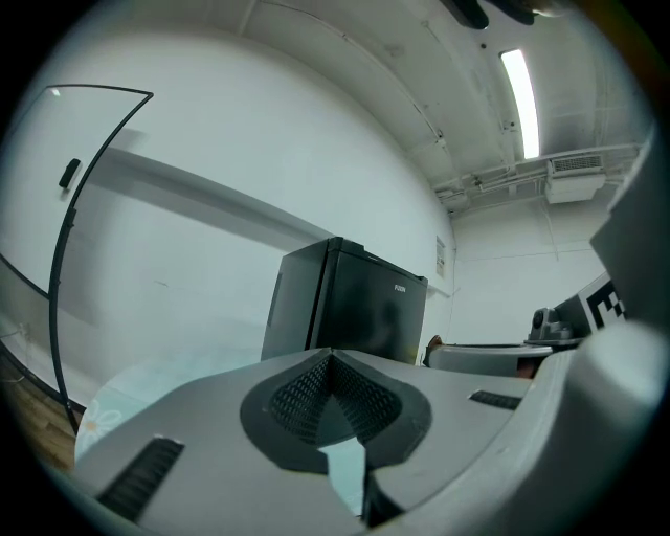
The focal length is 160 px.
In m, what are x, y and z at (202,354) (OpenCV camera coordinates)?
(-0.637, 0.414, 0.571)

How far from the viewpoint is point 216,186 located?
56.6 centimetres

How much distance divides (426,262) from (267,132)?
1.867m

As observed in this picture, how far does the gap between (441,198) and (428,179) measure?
1.480 feet

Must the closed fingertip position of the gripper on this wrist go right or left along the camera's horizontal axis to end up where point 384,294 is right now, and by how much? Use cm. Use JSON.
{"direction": "right", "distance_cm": 10.6}

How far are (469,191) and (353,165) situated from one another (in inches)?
86.12

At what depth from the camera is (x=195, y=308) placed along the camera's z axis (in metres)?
0.581

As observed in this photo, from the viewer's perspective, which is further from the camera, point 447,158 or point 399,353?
point 447,158

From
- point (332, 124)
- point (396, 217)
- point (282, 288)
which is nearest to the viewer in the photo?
point (282, 288)

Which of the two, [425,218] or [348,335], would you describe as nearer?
[348,335]

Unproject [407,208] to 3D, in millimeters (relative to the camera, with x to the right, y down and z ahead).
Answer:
(738, -609, 1479)

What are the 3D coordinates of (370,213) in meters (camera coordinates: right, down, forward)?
(0.253, -0.405, 1.107)

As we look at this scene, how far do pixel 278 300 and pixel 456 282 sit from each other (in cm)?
287.4

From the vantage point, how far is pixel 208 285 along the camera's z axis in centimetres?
62.8

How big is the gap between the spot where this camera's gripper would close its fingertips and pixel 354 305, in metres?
0.198

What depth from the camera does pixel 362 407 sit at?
62 millimetres

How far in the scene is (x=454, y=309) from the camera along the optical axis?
7.176ft

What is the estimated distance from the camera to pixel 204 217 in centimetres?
62.2

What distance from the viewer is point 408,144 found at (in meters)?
1.552

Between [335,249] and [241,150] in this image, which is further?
[241,150]

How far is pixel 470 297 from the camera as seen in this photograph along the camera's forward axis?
2.040m

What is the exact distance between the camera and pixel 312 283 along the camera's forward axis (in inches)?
12.52

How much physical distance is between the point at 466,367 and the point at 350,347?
0.774ft

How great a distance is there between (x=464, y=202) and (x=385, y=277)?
2.984 m

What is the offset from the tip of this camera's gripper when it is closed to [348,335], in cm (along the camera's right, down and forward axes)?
(1.7, 7.8, 18.4)

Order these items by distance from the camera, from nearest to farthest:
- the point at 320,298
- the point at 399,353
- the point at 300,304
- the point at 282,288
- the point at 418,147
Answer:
the point at 320,298, the point at 300,304, the point at 399,353, the point at 282,288, the point at 418,147

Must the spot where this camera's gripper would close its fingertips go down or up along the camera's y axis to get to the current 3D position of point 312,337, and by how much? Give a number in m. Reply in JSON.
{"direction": "down", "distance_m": 0.073}
